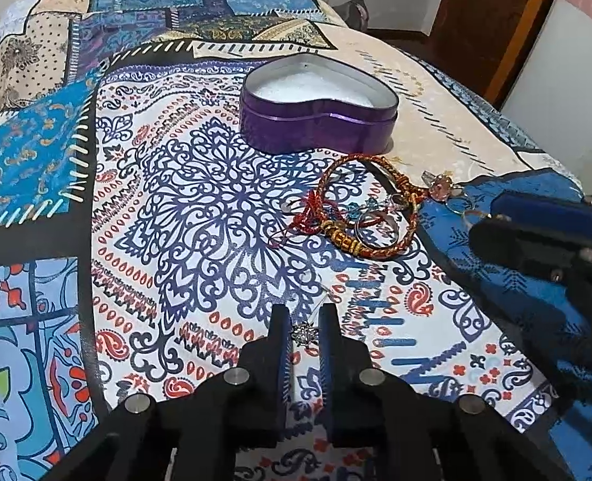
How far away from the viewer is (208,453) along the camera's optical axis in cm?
5.4

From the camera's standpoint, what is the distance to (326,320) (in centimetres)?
11.0

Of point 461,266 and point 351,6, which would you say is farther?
point 351,6

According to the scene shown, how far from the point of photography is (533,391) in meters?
0.087

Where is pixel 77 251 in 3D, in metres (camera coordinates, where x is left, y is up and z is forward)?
(0.111, -0.006, 0.136)

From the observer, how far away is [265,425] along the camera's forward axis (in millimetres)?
67

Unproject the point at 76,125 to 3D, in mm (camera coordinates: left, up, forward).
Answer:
(161, 82, 185)

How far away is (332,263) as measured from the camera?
0.468 feet

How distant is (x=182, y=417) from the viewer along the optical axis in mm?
69

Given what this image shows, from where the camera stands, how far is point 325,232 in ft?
0.493

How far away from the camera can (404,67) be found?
303 mm

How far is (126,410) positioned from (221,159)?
0.146m

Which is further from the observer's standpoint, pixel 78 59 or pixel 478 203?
pixel 78 59

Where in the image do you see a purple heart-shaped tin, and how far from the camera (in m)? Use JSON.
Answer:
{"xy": [320, 120], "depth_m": 0.179}

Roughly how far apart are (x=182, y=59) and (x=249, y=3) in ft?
1.518

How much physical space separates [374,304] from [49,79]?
0.568 metres

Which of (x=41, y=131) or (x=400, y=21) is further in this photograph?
(x=400, y=21)

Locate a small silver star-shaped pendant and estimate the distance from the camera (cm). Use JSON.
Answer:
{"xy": [305, 335], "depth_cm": 12.3}

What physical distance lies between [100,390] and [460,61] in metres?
2.218
